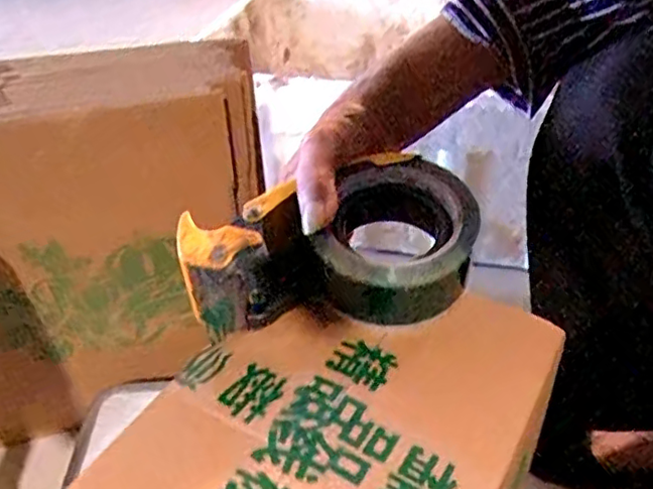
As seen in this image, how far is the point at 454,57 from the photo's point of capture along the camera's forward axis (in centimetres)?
41.0

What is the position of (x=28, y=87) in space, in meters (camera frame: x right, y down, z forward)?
(-0.224, -0.118, 0.480)

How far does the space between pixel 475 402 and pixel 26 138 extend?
13.04 inches

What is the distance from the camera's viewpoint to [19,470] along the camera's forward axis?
0.647 metres

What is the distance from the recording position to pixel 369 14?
43.71 inches

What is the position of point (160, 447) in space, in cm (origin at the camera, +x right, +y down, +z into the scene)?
(-8.4, 10.3, 32.5)

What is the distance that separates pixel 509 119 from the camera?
0.732 metres

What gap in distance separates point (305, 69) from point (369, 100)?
0.676m

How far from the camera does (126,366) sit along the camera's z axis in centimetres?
62.7

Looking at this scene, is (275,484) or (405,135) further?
(405,135)

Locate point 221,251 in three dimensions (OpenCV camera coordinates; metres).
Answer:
(-0.057, 0.004, 0.349)

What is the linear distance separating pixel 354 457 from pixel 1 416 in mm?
439

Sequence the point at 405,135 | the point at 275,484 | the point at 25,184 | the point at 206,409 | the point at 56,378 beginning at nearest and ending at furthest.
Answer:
1. the point at 275,484
2. the point at 206,409
3. the point at 405,135
4. the point at 25,184
5. the point at 56,378

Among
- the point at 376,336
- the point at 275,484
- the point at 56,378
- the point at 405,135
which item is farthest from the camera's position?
the point at 56,378

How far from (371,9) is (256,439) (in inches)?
37.33

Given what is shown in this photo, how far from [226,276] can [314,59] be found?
0.765 metres

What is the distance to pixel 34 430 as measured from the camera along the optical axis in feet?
2.114

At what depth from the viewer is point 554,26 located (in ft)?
1.316

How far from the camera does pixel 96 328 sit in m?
0.583

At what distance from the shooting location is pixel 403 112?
16.10 inches

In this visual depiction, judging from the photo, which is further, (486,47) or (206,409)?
(486,47)

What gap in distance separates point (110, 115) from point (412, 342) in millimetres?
266

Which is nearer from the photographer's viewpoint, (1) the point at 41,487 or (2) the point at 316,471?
(2) the point at 316,471
